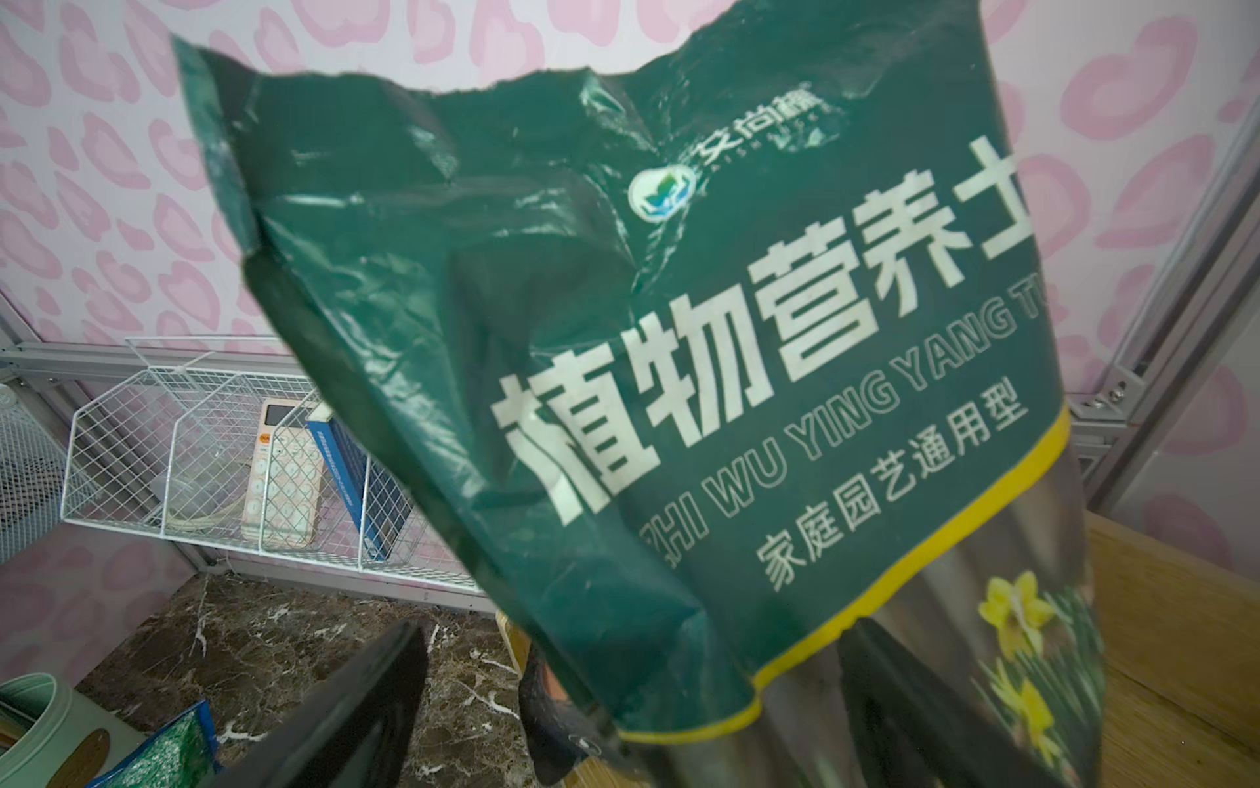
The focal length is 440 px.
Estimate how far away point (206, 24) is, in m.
0.35
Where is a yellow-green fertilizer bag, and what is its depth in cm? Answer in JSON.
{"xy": [662, 305], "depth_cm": 10.6}
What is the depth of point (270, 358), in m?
0.50
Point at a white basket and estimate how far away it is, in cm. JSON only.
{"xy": [128, 433], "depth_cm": 65.9}
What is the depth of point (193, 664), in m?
0.63
